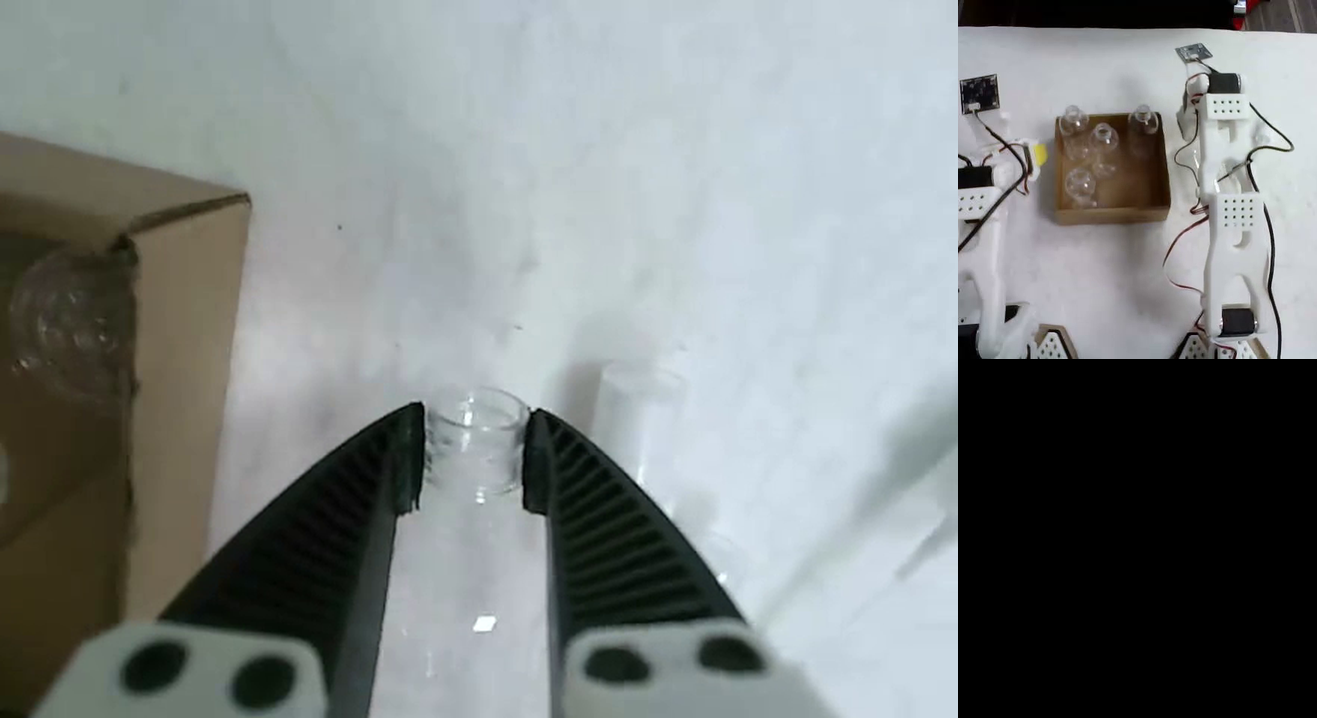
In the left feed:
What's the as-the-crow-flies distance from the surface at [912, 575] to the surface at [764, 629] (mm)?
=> 39
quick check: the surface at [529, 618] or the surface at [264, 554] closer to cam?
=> surface at [264, 554]
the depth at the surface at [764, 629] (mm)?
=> 176
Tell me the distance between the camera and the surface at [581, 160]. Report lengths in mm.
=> 144
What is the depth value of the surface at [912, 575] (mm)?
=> 169
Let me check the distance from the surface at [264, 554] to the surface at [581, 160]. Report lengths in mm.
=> 100
